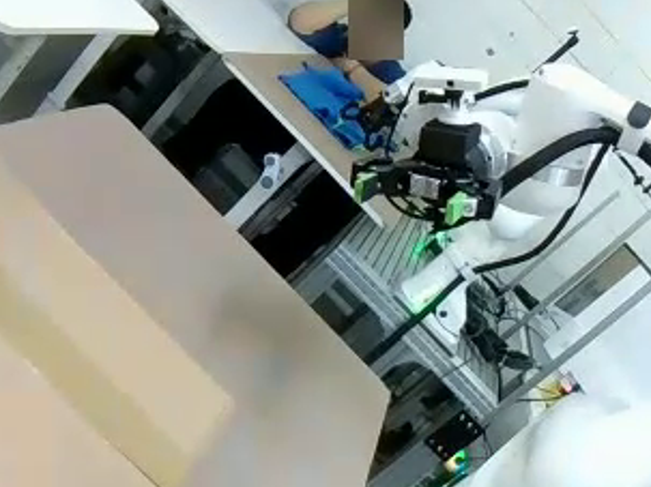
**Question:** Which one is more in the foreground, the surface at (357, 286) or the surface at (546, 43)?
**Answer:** surface at (357, 286)

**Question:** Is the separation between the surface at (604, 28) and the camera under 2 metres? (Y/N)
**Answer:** N

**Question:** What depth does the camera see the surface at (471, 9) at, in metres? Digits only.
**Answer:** 3.05

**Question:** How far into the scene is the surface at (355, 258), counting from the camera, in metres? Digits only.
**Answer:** 1.84

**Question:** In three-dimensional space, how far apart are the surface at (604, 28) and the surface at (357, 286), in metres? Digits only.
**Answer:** 1.85

